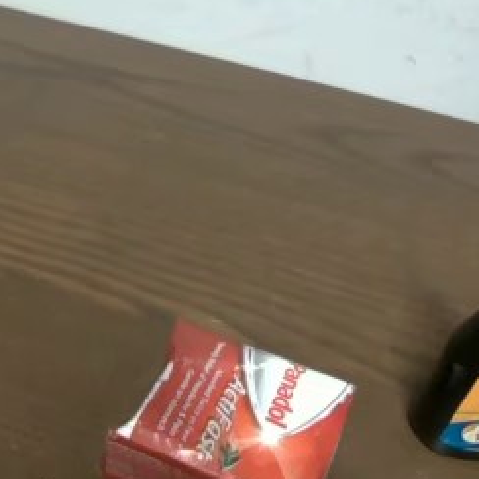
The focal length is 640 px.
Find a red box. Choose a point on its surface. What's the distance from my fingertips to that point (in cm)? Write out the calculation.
Where the fingertips would meet: at (241, 472), depth ~ 9.5 cm
Red box: at (224, 448), depth ~ 24.2 cm
Ahead = object depth - fingertip depth = 24.2 - 9.5 = 14.7 cm
Right of the fingertips ~ -0.8 cm
Down from the fingertips ~ 4.3 cm
Straight-line distance = sqrt(ahead**2 + right**2 + down**2) = sqrt(14.7**2 + (-0.8)**2 + 4.3**2) = 15.3 cm
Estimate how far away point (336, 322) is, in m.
0.355
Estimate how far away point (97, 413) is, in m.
0.286
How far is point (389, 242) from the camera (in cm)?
42.3
